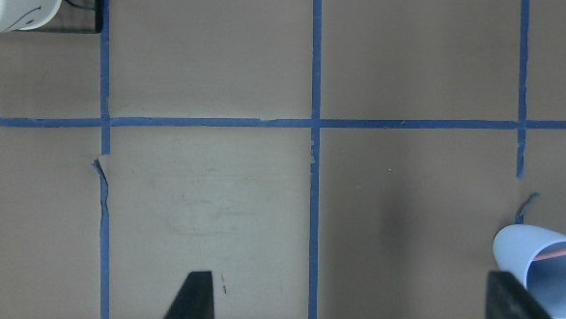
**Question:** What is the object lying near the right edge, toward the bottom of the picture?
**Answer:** It is a pale cup lying on its side with something pinkish inside.

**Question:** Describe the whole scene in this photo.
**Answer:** The view looks down on a plain greyish surface marked into a grid with strips of blue tape. A pale cup lies on its side near the lower right corner, and part of a white rounded object sits by something dark in the upper left corner. Dark gripper fingers show along the bottom edge.

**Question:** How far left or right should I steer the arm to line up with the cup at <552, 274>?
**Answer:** 248 mm to the right

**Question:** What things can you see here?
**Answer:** Blue tape lines, a pale cup, part of a white rounded object, something dark next to it, and gripper fingers.

